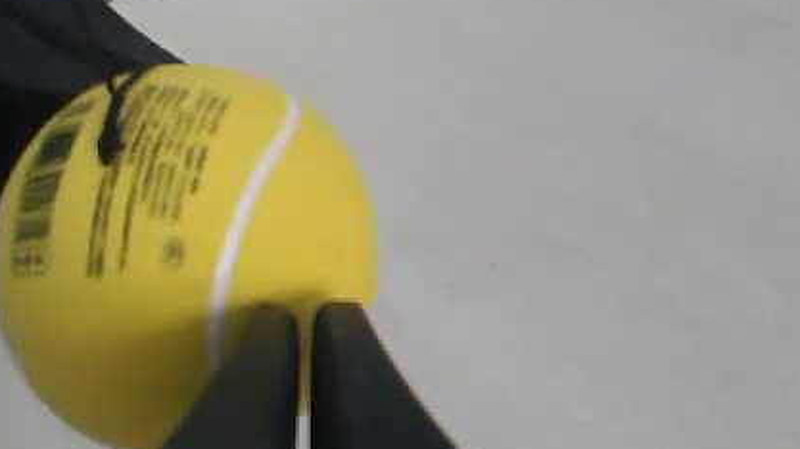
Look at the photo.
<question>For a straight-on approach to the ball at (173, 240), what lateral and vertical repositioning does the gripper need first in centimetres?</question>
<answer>left 1.6, up 1.9</answer>
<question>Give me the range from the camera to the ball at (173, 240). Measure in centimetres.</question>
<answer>11.4</answer>
